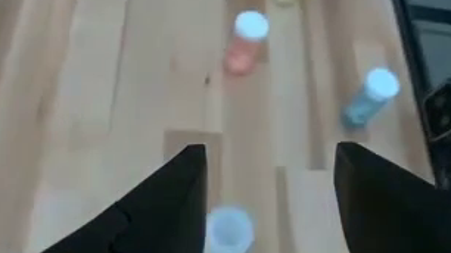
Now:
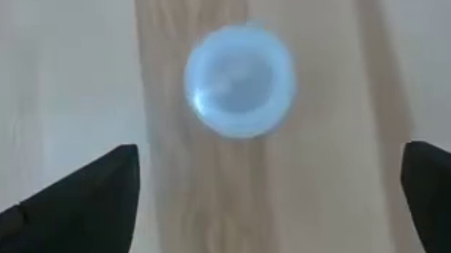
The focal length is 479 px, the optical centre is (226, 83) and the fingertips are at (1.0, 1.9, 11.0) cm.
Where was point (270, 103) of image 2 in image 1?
[240, 245]
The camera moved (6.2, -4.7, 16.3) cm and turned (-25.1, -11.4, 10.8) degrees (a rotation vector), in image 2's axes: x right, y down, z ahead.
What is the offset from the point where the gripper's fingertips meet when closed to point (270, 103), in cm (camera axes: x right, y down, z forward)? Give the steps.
Match in image 1: (240, 245)
Lens distortion: small
Without the rotation = (240, 245) rotated by (25.1, 11.4, -10.8) degrees = (346, 17)
Shift in y = 17 - 103 = -86 px
Pixels from centre = 17 - 83 = -66 px
Depth = (focal length · move down - pixels from centre · move ahead) / shift = (479 · (-4.7) - (-66) · 16.3) / (-86) = (-2251.3 - (-1075.8)) / (-86) = -1175.5 / (-86) = 13.7 cm
Right of the camera = (x - centre x) · depth / focal length = (270 - 226) · 13.7 / 479 = 1.3 cm
Down from the camera = (y - centre y) · depth / focal length = (103 - 83) · 13.7 / 479 = 0.6 cm
Offset = (right, down, depth) - fingertips = (1.3, 0.6, 13.7) - (1.0, 1.9, 11.0) = (0.3, -1.3, 2.7) cm
Would the fingertips close on that exact spot? no
